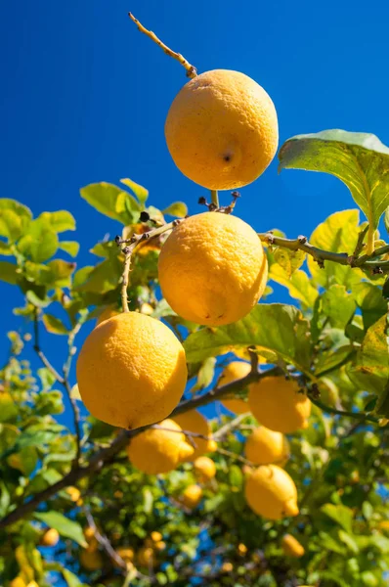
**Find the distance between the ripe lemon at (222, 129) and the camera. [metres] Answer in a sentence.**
From the viewpoint of this photo, the ripe lemon at (222, 129) is 0.373 m away.

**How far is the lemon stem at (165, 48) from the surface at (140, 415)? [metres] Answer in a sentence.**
A straight line from the lemon stem at (165, 48) to the surface at (140, 415) would be 0.209 m long.

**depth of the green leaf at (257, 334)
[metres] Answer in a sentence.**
The distance from the camera to the green leaf at (257, 334) comes out to 0.495 m.

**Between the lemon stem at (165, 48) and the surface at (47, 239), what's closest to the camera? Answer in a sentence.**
Of the surface at (47, 239) and the lemon stem at (165, 48), the one nearer the lens is the lemon stem at (165, 48).

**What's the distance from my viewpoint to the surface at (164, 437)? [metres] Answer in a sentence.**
Along the camera's viewing axis, the surface at (164, 437) is 0.577 m out.

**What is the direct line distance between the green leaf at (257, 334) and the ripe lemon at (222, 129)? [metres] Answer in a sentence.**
A straight line from the green leaf at (257, 334) to the ripe lemon at (222, 129) would be 0.173 m long.

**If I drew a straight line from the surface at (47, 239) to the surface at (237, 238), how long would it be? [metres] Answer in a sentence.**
As the crow flies, the surface at (47, 239) to the surface at (237, 238) is 0.334 m.

